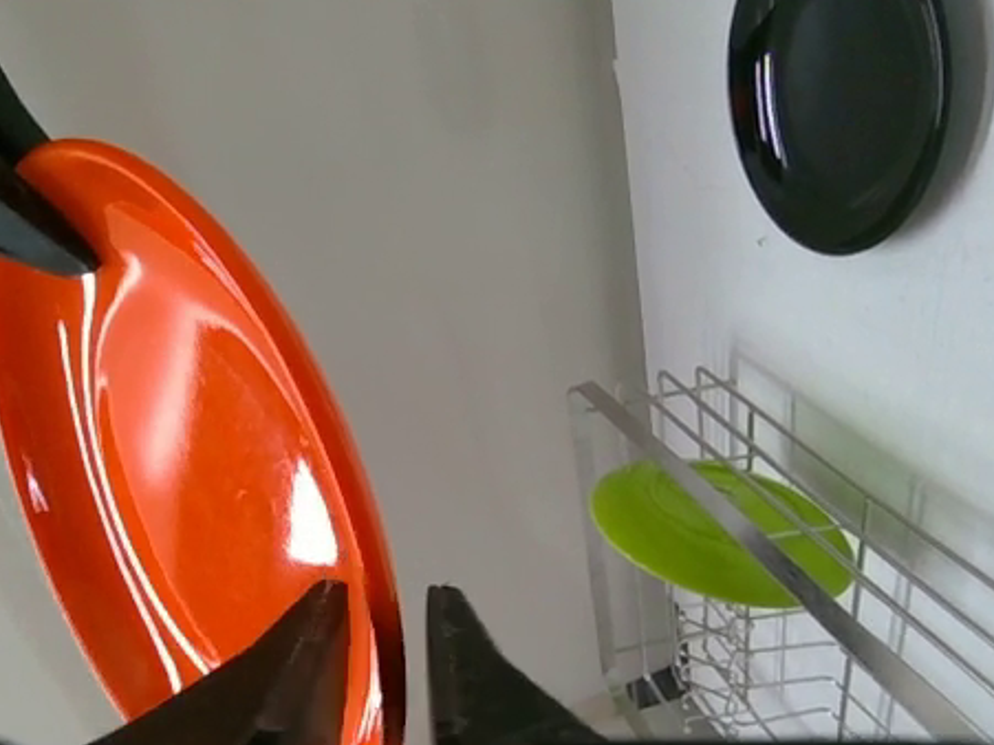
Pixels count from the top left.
Input: Would the gripper be moving away from the orange plate at (190, 472) if it traveled left? Return a boolean.
Output: false
Input: In terms of the image's left and right, which way does the glossy black round shallow plate at (840, 76) go to reach the green plate at (644, 512)?
Output: left
Input: Toward the orange plate at (190, 472) in the image: is the glossy black round shallow plate at (840, 76) moved up or down?
Output: down
